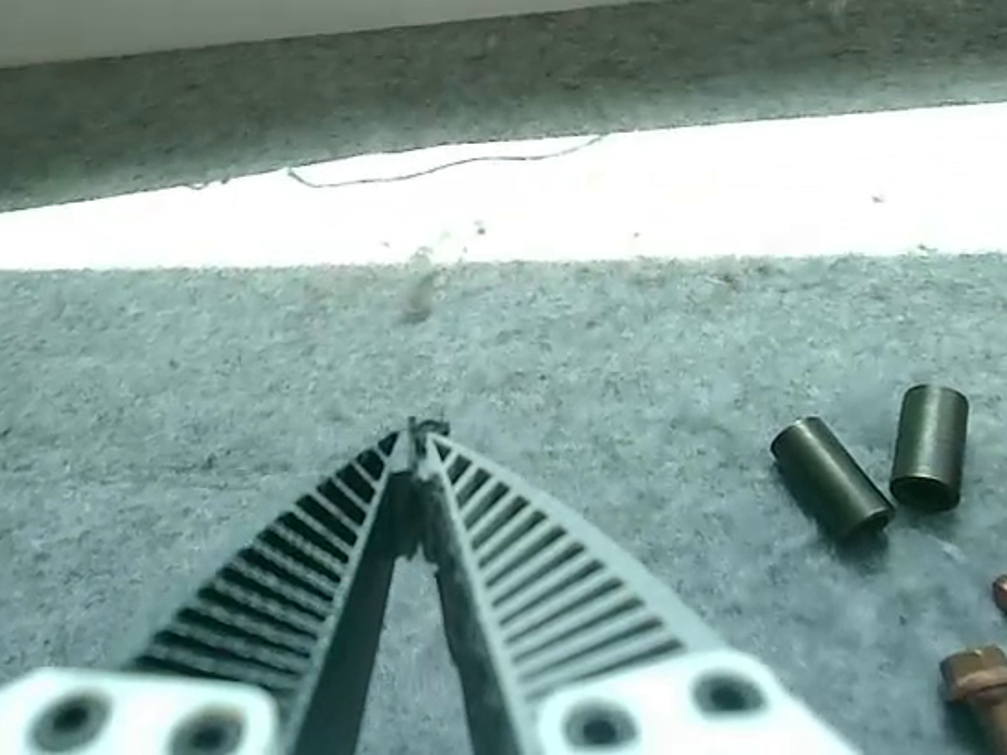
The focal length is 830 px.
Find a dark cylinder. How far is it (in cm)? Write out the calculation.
Pixel: (827, 483)
Edges: (802, 503), (855, 460)
Apparent size = √((855 - 802)² + (503 - 460)²) = 68 px
True size ≈ 1.9 cm
Depth = focal length × true size / apparent size = 830 × 1.9 / 68 = 23.2 cm
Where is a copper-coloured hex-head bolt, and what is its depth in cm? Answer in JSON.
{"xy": [978, 676], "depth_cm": 19.6}
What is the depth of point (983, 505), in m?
0.239
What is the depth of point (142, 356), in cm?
33.1
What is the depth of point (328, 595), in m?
0.095
